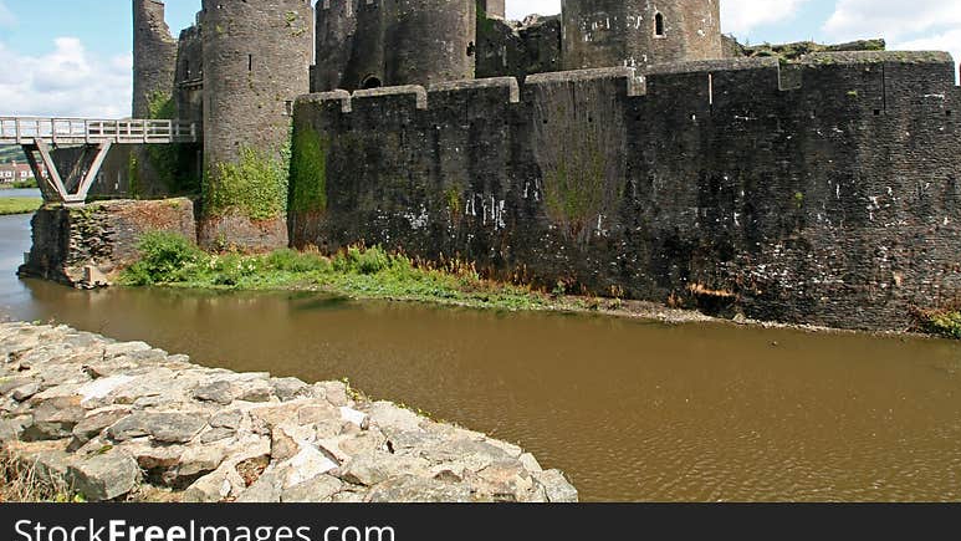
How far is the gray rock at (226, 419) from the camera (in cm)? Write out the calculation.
Edge pixels: (210, 420), (242, 420)
Physical size ≈ 26.9 cm
Size in pixels = 242 − 210 = 32 px
Focal length ≈ 680 px
Distance from the camera = focal length × physical size ÷ size in pixels = 680 × 26.9 ÷ 32 = 571.6 cm
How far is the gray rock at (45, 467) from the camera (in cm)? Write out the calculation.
Edge pixels: (23, 449), (67, 489)
Physical size ≈ 42.8 cm
Size in pixels = √((67 − 23)² + (489 − 449)²) = 59 px
Distance from the camera = focal length × physical size ÷ size in pixels = 680 × 42.8 ÷ 59 = 493.3 cm
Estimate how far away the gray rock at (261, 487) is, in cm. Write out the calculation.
Edge pixels: (237, 497), (280, 497)
Physical size ≈ 29.5 cm
Size in pixels = 280 − 237 = 43 px
Distance from the camera = focal length × physical size ÷ size in pixels = 680 × 29.5 ÷ 43 = 466.5 cm
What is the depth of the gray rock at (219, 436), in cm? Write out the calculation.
Edge pixels: (199, 439), (235, 430)
Physical size ≈ 29.3 cm
Size in pixels = √((235 − 199)² + (439 − 430)²) = 37 px
Distance from the camera = focal length × physical size ÷ size in pixels = 680 × 29.3 ÷ 37 = 538.5 cm
